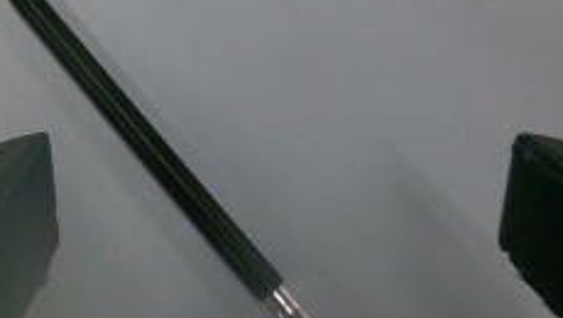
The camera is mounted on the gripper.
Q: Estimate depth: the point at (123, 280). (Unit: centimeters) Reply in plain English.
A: I'd say 12.5 centimeters.
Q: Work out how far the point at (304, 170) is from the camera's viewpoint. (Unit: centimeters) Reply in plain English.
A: The camera is 13.0 centimeters from the point at (304, 170).
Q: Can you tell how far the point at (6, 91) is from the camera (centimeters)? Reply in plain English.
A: Roughly 12.7 centimeters from the viewpoint.
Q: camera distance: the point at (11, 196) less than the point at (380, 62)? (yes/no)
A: yes
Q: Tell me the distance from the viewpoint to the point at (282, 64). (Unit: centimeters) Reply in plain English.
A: It's about 13.2 centimeters away.
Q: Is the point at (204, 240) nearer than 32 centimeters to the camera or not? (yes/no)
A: yes
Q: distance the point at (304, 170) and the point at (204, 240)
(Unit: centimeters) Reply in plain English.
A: Approximately 2.9 centimeters.
